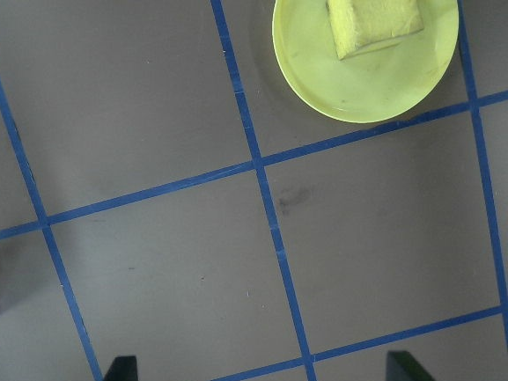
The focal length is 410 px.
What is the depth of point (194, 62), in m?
0.423
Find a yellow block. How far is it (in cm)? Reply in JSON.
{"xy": [376, 22], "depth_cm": 35.9}
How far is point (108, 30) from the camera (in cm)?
41.6
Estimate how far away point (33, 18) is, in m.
0.413
